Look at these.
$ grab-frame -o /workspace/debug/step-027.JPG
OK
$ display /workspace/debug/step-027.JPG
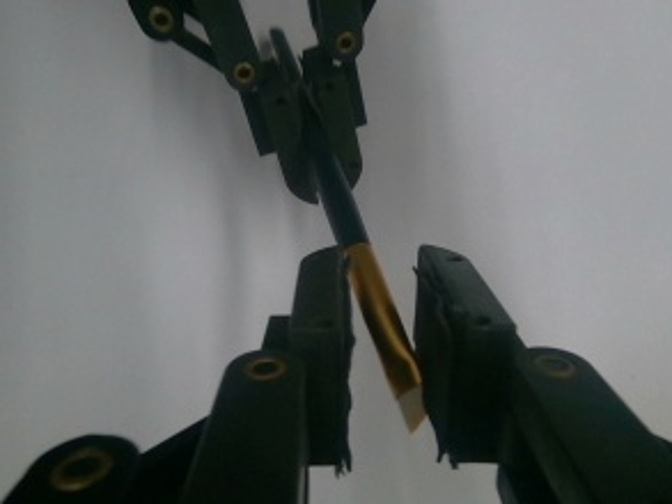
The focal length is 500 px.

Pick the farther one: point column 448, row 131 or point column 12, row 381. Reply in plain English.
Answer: Point column 448, row 131, by depth.
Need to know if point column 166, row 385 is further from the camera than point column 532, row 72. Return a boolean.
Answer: False
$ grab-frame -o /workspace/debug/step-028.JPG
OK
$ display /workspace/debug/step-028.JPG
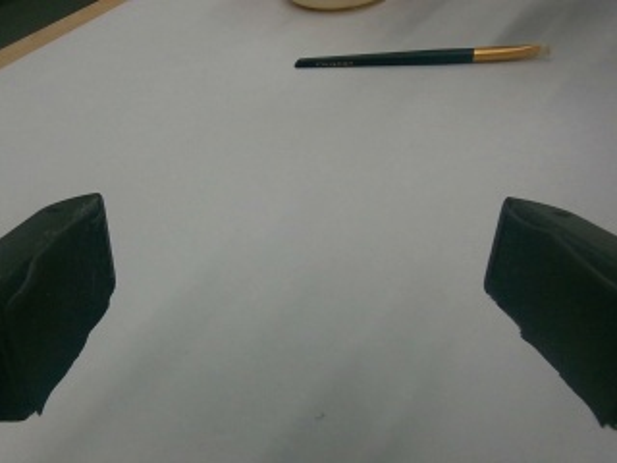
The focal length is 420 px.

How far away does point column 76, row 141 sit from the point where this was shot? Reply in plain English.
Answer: The camera is 252 mm from point column 76, row 141.
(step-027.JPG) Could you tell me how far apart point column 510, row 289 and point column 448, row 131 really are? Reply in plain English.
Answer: Approximately 67 mm.
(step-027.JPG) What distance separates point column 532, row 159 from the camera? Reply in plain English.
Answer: Close to 203 mm.
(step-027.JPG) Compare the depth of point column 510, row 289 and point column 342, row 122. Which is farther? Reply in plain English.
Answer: Point column 510, row 289 is the farther one.
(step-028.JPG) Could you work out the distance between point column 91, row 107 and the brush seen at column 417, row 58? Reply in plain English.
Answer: It comes to 220 mm.
